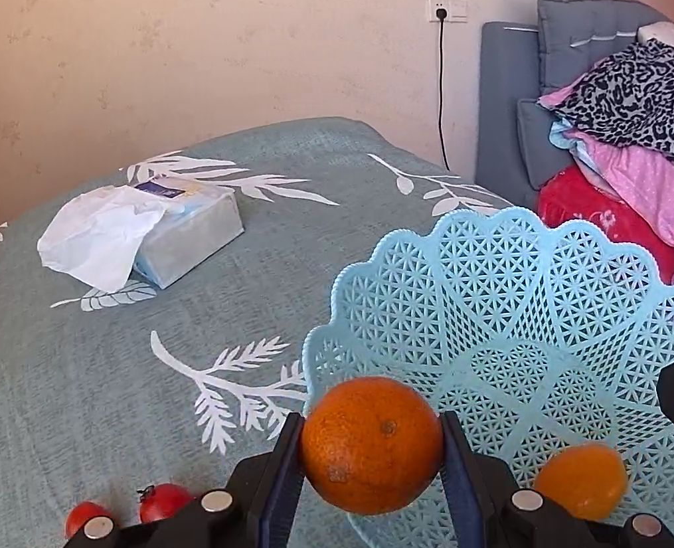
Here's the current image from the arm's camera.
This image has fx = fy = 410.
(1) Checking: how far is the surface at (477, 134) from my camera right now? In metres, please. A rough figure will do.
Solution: 1.46 m
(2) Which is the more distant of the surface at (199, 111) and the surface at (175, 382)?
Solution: the surface at (199, 111)
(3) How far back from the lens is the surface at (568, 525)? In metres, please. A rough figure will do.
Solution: 0.06 m
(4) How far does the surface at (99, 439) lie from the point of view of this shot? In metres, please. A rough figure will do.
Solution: 0.20 m
